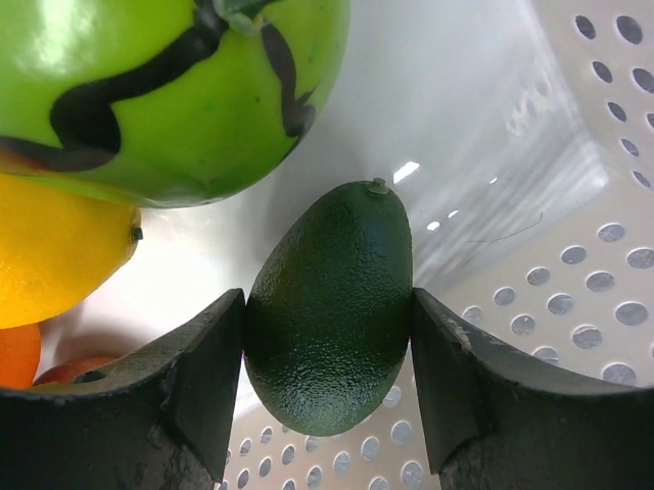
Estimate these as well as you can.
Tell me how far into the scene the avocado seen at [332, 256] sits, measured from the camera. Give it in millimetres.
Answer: approximately 122 mm
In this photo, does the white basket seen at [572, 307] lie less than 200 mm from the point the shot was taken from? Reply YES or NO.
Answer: YES
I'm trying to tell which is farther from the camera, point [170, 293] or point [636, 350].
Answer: point [170, 293]
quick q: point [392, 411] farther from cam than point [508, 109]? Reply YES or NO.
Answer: YES
